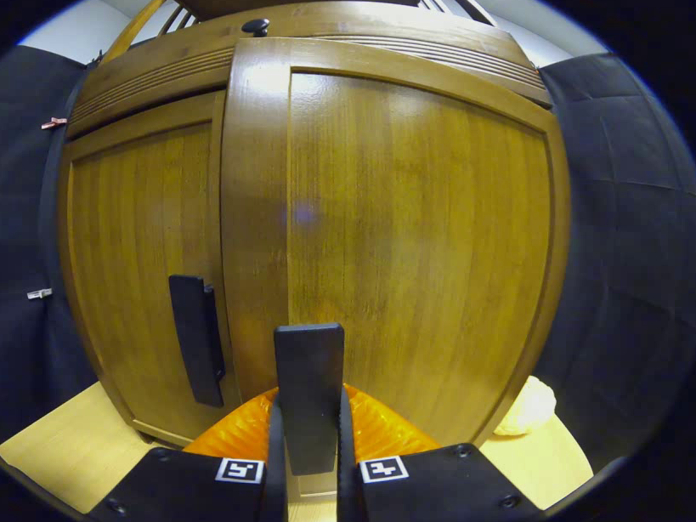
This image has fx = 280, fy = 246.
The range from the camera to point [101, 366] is 18 cm.
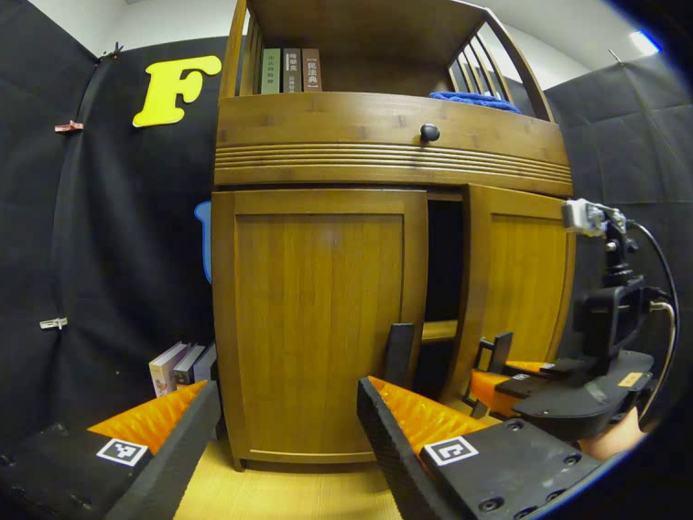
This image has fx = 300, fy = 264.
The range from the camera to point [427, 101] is 36 cm.
